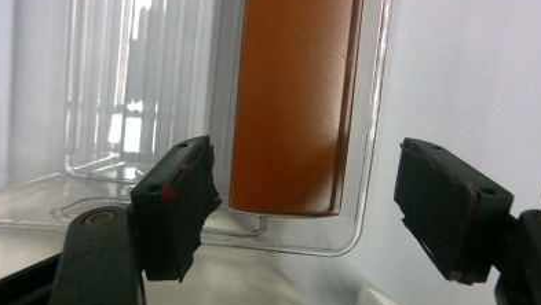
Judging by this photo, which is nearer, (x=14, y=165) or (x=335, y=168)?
(x=335, y=168)

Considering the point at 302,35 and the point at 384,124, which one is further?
the point at 384,124

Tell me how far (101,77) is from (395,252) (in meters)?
0.213

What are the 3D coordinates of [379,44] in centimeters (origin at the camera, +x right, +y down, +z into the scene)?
(6.6, -6.6, 17.9)

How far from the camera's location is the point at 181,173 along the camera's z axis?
0.265 feet

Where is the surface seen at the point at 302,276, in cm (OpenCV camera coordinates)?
(2.1, 8.1, 19.5)

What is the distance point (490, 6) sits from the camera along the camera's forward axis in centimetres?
17.9

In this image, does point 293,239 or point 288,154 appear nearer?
point 288,154

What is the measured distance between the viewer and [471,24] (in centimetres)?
18.0

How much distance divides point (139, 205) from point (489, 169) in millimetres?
212

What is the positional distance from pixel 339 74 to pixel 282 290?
0.472 feet

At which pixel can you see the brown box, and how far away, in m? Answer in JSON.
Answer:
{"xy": [292, 100], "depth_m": 0.122}

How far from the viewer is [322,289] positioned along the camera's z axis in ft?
0.646

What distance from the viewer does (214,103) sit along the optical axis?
180 mm

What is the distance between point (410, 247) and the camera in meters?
0.195

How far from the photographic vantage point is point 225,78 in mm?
178

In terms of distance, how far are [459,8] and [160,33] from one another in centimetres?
18.1

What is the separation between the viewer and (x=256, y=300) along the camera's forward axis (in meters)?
0.189
